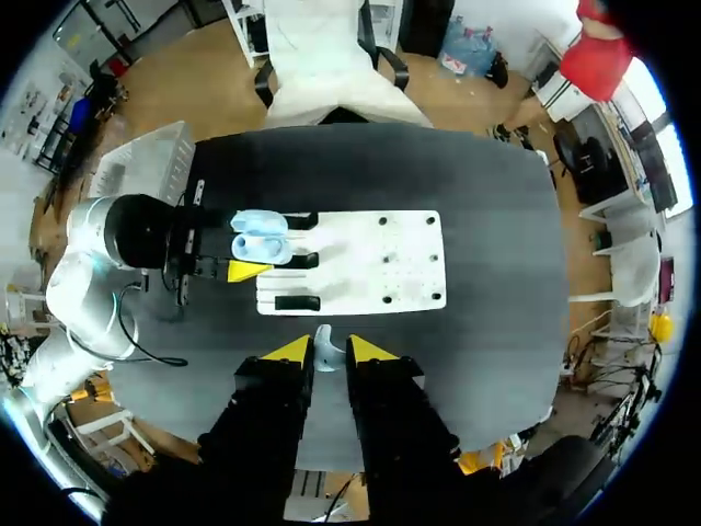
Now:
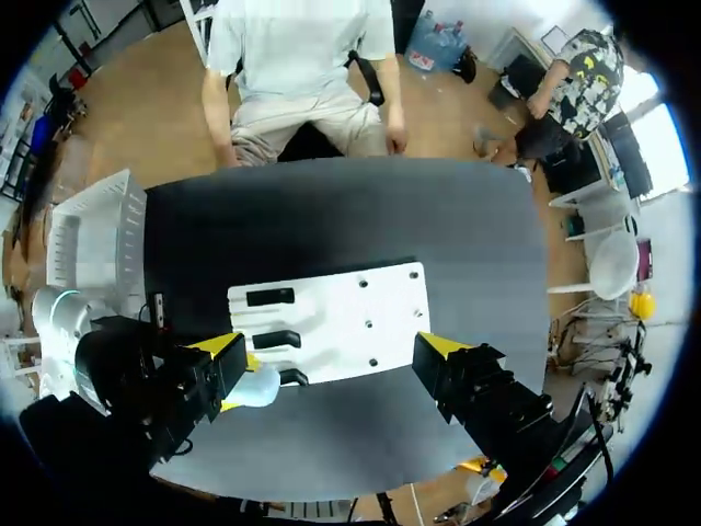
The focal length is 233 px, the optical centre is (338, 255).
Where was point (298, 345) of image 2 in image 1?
[315, 265]
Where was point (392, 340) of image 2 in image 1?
[408, 279]
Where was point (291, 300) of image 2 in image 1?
[314, 225]
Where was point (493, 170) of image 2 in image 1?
[511, 147]
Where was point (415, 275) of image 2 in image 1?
[432, 220]
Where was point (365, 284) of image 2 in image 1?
[384, 221]
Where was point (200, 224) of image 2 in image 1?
[242, 165]
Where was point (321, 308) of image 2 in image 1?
[341, 239]
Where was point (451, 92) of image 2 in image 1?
[484, 96]
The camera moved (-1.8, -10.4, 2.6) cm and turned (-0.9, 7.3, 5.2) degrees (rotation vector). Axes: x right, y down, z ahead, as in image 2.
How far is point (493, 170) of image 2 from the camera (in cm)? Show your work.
In image 1: (511, 147)
Lens distortion: too large to triangulate
Estimated depth ~ 40.2 cm
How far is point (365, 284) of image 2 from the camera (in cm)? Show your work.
In image 1: (384, 221)
Lens distortion: small
Corrected for the turn = (384, 221) rotated by (0.9, -7.3, -5.2) degrees = (350, 215)
Disparity in y = 215 - 284 = -69 px
Pixels from centre = 215 - 255 = -40 px
Depth = (focal length * move down - pixels from centre * move ahead) / disparity = (233 * (-10.4) - (-40) * 2.6) / (-69) = (-2423.2 - (-104)) / (-69) = -2319.2 / (-69) = 33.6 cm
